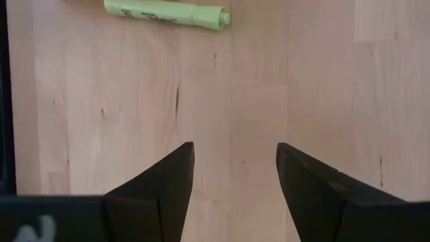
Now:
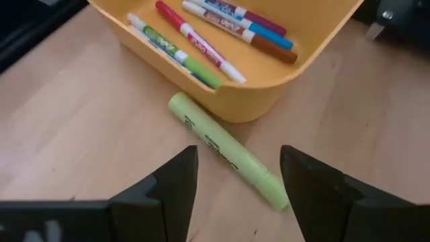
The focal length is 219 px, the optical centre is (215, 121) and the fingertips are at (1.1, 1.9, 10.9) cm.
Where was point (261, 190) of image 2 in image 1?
[200, 23]
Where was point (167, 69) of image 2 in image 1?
out of view
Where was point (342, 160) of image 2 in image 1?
out of view
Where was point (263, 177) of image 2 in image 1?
[194, 13]
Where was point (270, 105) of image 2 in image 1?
out of view
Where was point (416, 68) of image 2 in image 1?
out of view
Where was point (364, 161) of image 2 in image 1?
out of view
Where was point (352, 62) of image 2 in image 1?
out of view
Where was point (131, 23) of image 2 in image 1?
out of view
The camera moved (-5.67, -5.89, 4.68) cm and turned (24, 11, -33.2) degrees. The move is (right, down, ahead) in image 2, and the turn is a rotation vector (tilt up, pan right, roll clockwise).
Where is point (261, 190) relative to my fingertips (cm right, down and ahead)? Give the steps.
Same point in image 1: (200, 23)
Lens distortion: small
With the camera's turn undone = (200, 23) rotated by (-24, -11, 33.2) degrees = (189, 111)
Shift in y = 111 - 190 = -79 px
Pixels from centre = 111 - 121 = -10 px
Depth = (focal length × move down - pixels from centre × move ahead) / shift = (219 × (-5.89) - (-10) × 4.68) / (-79) = (-1289.91 - (-46.8)) / (-79) = -1243.11 / (-79) = 15.7 cm
Right of the camera = (x - centre x) × depth / focal length = (261 - 215) × 15.7 / 219 = 3.3 cm
Down from the camera = (y - centre y) × depth / focal length = (190 - 121) × 15.7 / 219 = 4.9 cm
From the fingertips = (right, down, depth) - fingertips = (3.3, 4.9, 15.7) - (1.1, 1.9, 10.9) = (2.2, 3.0, 4.8) cm
If I closed now, would that point be between the fingertips? no
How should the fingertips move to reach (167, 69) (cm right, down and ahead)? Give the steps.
Same point in image 1: out of view, so can't triangulate
Depth by eye ≈ 17.4 cm
Right of the camera = (x - centre x) × depth / focal length = (167 - 215) × 17.4 / 219 = -3.8 cm
Down from the camera = (y - centre y) × depth / focal length = (69 - 121) × 17.4 / 219 = -4.1 cm
From the fingertips = (right, down, depth) - fingertips = (-3.8, -4.1, 17.4) - (1.1, 1.9, 10.9) = (-4.9, -6.0, 6.5) cm
If I closed now, would that point be between the fingertips? no
